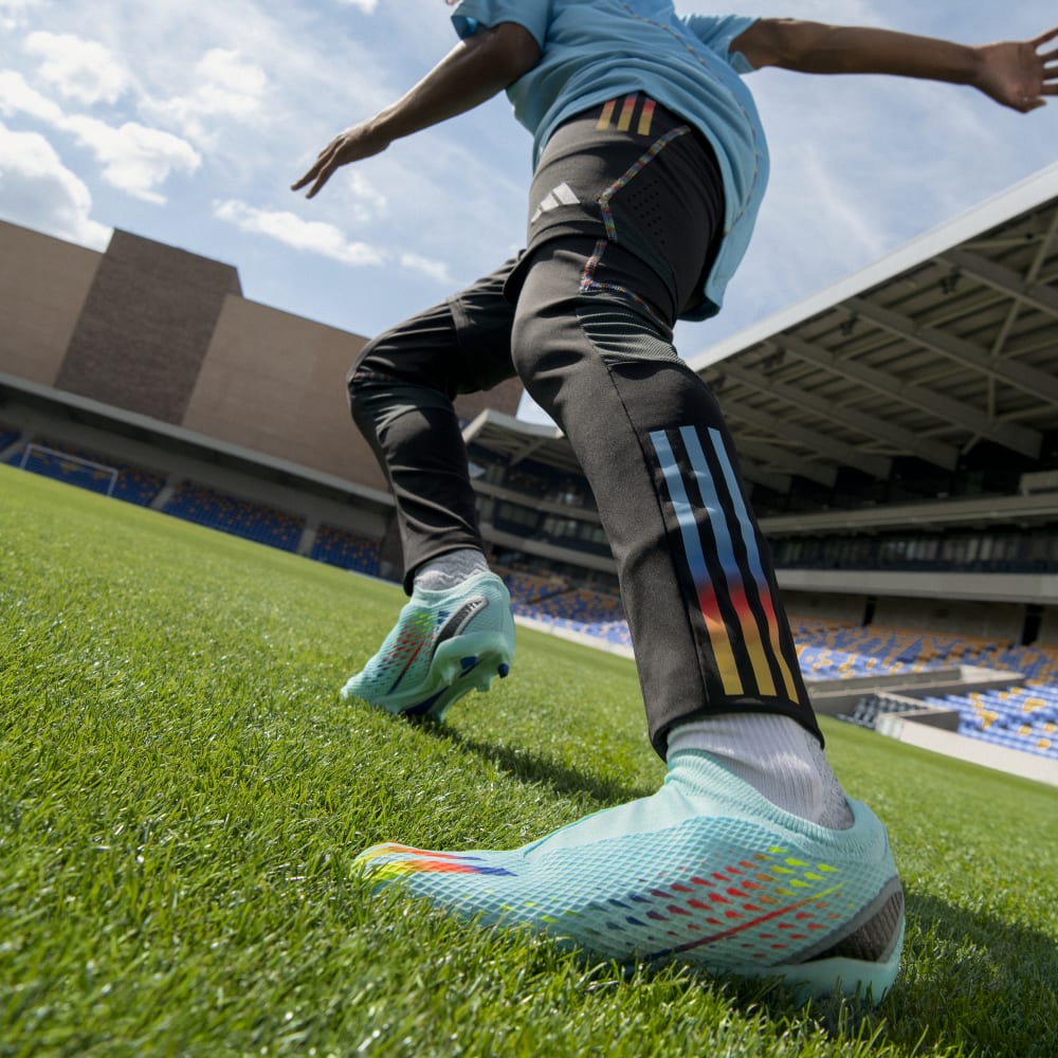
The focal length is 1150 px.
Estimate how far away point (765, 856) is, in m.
1.11
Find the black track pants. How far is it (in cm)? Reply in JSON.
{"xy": [603, 408], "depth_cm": 134.4}
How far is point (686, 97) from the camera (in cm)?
162.7
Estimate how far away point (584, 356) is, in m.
1.39
